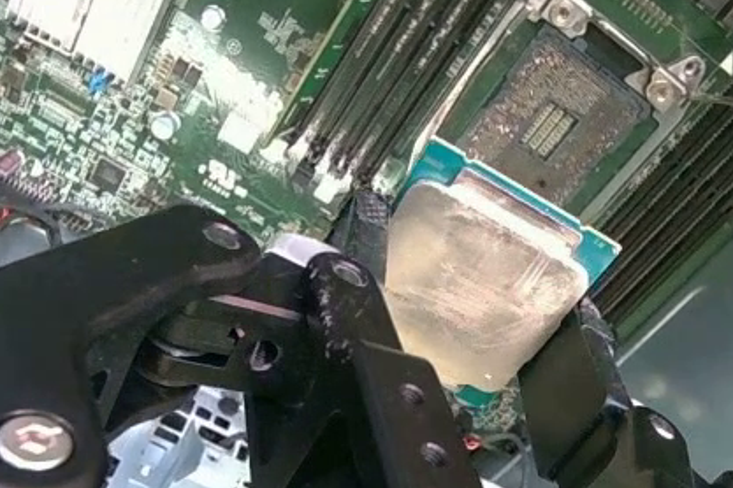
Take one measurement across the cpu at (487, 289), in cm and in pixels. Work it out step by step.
Physical size: about 4.0 cm
Edge pixels: (388, 229), (552, 329)
Size in pixels = sqrt((552 - 388)^2 + (329 - 229)^2) = 192 px
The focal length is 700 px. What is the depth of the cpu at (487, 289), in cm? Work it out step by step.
Depth = focal length * physical size / size in pixels = 700 * 4.0 / 192 = 14.6 cm
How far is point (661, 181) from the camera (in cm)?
26.7
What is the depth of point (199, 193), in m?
0.28
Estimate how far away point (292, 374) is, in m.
0.11
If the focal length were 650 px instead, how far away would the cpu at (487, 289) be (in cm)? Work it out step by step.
Depth = focal length * physical size / size in pixels = 650 * 4.0 / 192 = 13.5 cm
